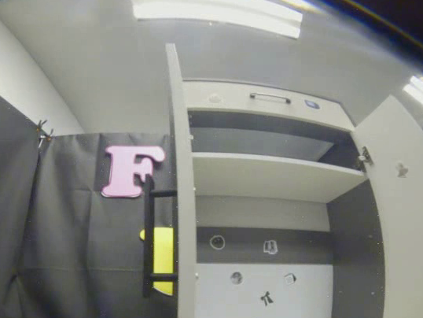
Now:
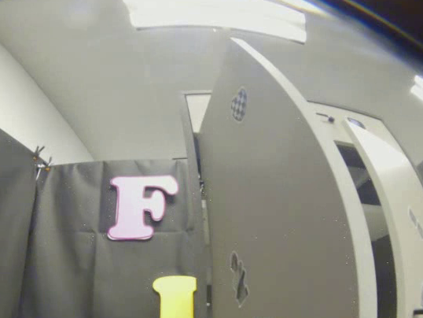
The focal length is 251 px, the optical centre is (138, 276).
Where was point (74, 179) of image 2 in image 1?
[73, 147]
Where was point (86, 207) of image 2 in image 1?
[83, 170]
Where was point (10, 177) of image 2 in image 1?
[16, 144]
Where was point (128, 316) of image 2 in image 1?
[117, 261]
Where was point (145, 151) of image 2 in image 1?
[136, 126]
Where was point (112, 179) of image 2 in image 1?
[107, 148]
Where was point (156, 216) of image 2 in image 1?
[145, 178]
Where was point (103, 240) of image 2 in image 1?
[97, 197]
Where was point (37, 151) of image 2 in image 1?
[40, 124]
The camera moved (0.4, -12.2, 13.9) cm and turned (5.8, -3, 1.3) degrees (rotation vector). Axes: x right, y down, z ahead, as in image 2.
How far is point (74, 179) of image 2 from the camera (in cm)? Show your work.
Match in image 1: (73, 147)
Lens distortion: too large to triangulate
Depth by eye ≈ 103.9 cm
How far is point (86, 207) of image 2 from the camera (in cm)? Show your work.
Match in image 1: (83, 170)
Lens distortion: too large to triangulate
Depth by eye ≈ 99.4 cm
